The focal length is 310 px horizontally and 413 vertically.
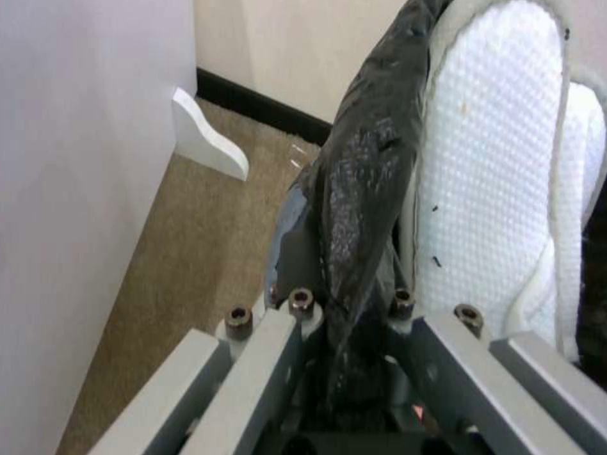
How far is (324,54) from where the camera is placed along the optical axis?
517mm

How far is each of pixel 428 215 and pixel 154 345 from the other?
0.410 meters

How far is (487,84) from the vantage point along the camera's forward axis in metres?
0.141

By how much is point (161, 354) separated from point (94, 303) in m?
0.108

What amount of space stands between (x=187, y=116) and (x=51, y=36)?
0.292 m

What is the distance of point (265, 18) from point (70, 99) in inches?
12.91

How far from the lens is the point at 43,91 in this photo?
211 millimetres

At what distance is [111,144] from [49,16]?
126 millimetres

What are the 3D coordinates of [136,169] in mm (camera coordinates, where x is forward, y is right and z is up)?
(394, -210, 55)

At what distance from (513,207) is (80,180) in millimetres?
327

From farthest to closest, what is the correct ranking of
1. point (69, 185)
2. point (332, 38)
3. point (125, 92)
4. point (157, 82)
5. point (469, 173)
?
point (332, 38), point (157, 82), point (125, 92), point (69, 185), point (469, 173)

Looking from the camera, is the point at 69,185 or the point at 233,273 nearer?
the point at 69,185

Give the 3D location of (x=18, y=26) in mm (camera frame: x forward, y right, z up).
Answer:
(183, -167, 88)

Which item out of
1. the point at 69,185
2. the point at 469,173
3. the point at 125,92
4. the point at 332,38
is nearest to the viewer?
the point at 469,173

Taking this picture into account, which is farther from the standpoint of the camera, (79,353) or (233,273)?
(233,273)

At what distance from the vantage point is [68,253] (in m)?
0.284

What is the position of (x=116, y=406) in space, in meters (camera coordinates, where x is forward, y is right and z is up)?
(0.397, -0.238, -0.170)

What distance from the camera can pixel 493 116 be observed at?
0.481 feet

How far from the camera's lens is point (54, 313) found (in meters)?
0.286

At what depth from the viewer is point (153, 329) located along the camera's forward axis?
0.443m

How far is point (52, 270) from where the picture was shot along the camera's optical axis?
266mm

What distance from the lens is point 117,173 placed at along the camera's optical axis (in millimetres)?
346
